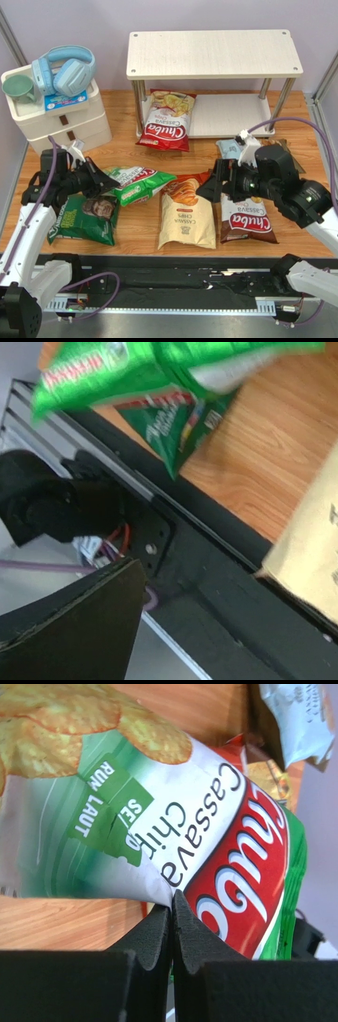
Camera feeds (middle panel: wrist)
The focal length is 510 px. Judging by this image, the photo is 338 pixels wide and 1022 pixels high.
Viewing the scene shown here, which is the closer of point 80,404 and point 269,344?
point 269,344

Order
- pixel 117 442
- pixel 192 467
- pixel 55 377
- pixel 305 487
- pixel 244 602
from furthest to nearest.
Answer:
pixel 117 442, pixel 192 467, pixel 244 602, pixel 305 487, pixel 55 377

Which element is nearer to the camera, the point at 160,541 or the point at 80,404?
the point at 80,404

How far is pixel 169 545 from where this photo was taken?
556 mm

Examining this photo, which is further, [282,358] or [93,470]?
[93,470]

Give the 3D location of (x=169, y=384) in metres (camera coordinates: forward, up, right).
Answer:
(0.285, 0.069, 0.001)

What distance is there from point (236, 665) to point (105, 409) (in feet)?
1.144

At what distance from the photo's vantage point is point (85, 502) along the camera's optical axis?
554mm

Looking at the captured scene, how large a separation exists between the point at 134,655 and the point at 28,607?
51.1 centimetres

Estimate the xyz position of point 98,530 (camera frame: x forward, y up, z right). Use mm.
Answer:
(582, -22, -72)

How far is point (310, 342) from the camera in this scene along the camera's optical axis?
246 mm

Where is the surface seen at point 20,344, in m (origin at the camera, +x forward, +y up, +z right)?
(0.789, 0.238, -0.205)

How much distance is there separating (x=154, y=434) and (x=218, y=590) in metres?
0.163

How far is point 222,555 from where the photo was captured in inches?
19.67

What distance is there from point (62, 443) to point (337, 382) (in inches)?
16.53

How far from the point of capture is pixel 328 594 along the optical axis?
0.316 meters

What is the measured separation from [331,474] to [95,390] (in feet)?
0.496

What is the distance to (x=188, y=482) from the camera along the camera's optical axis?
1.781 ft

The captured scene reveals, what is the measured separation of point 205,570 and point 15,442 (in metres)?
0.425

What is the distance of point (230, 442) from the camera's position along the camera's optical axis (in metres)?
0.495

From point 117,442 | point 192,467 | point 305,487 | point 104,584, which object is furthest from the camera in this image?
point 117,442

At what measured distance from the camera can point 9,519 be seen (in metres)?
0.505

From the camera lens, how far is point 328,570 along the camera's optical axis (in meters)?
0.315
